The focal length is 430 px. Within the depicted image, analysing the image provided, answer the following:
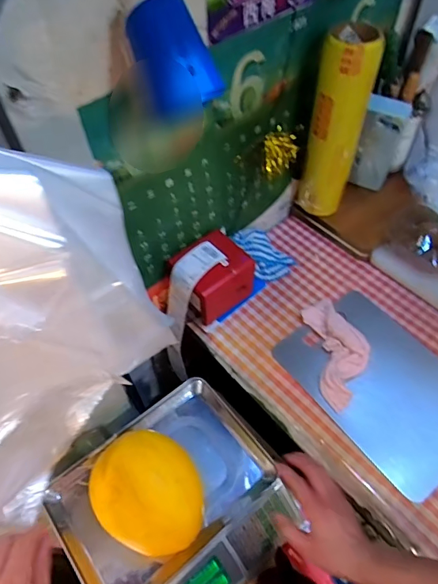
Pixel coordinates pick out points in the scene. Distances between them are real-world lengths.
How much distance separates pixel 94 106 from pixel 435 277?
0.72m

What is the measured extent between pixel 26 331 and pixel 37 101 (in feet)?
1.04

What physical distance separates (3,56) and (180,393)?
1.967ft

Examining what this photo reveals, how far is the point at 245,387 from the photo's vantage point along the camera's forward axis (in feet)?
2.63

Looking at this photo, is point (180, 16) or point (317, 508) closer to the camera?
point (180, 16)

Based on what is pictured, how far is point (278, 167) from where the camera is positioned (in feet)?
2.60

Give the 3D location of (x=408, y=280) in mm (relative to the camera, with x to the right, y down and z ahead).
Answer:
(406, -25, 921)

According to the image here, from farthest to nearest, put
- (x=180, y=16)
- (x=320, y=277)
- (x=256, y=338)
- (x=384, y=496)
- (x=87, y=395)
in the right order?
(x=320, y=277), (x=256, y=338), (x=384, y=496), (x=87, y=395), (x=180, y=16)

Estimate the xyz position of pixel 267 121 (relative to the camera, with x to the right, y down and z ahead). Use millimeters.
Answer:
(91, -319, 801)

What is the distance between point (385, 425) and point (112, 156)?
648 mm

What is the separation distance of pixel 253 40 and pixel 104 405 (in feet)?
2.25

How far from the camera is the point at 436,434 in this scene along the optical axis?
75.9 centimetres

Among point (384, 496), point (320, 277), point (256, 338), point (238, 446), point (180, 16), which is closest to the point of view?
point (180, 16)

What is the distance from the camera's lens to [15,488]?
47.9cm

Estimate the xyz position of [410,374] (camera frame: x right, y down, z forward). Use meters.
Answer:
(0.361, 0.155, 0.809)

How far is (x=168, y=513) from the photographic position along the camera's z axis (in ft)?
1.95

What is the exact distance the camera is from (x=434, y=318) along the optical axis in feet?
2.84

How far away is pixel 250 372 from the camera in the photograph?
805mm

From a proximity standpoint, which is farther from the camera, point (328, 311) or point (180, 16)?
point (328, 311)

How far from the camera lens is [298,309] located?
2.879 feet

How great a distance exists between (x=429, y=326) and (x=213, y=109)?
1.918ft

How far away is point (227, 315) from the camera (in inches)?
34.60

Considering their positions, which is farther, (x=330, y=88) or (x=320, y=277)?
(x=320, y=277)
